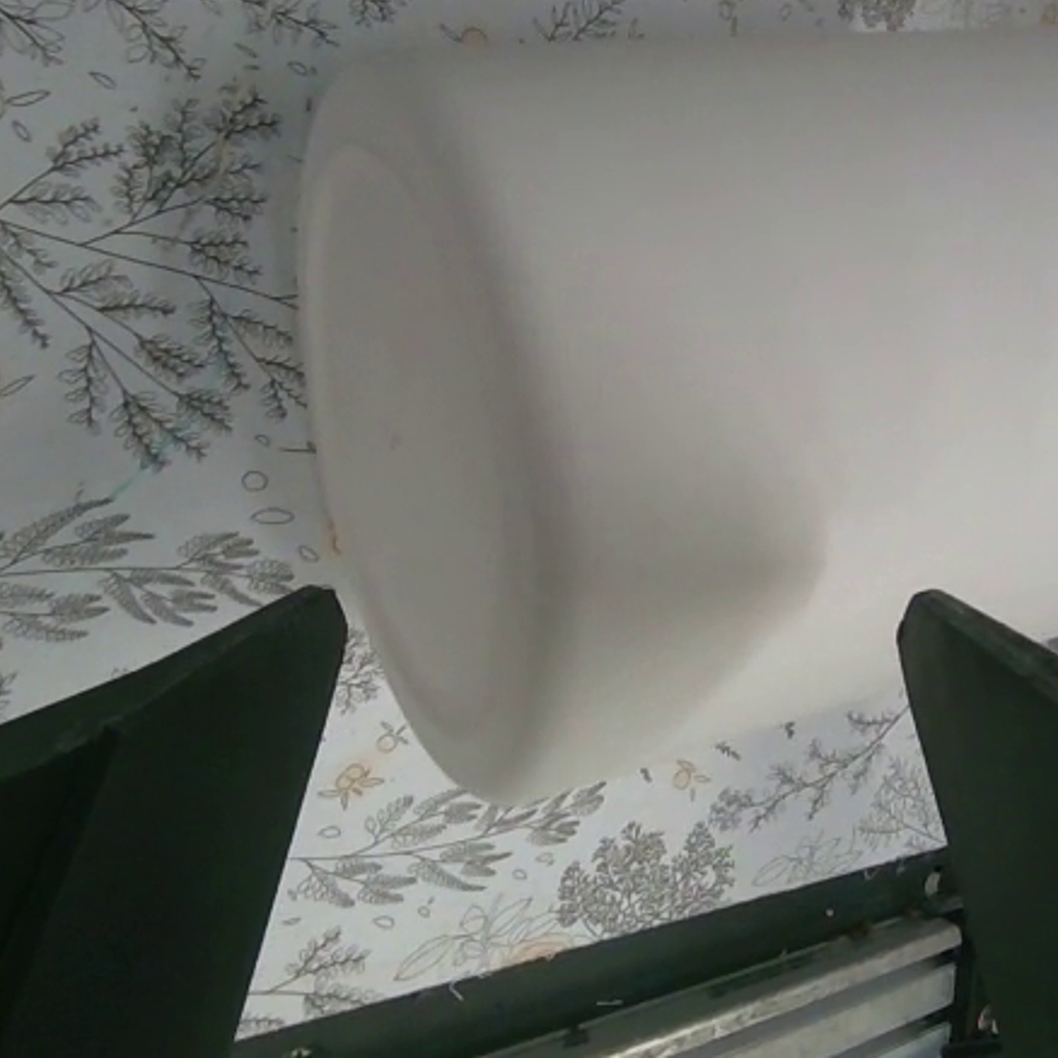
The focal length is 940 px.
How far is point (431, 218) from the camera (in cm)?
15.8
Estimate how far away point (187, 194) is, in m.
0.248
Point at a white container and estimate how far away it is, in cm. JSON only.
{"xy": [713, 346], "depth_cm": 15.4}
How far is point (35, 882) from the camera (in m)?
0.074
